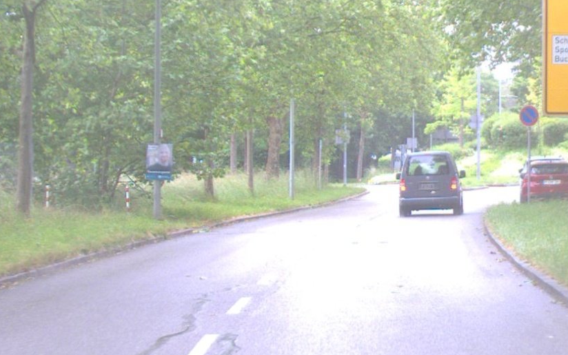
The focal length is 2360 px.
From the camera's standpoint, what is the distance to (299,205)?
260 ft

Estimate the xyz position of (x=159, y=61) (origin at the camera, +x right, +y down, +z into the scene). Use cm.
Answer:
(-308, -287, 5888)

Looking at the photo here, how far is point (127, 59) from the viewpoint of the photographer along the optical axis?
5422cm

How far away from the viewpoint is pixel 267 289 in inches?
1117

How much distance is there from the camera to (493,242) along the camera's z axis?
42489 millimetres

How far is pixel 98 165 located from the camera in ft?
240

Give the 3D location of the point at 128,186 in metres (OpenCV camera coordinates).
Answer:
(-4.07, 0.23, 62.01)

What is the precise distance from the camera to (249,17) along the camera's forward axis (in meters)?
63.4

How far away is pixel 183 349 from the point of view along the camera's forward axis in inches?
765

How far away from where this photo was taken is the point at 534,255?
3601 cm

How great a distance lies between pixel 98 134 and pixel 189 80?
42.9 ft

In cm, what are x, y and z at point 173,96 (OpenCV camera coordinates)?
(-295, -215, 6322)

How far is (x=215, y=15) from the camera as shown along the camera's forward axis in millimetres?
53594
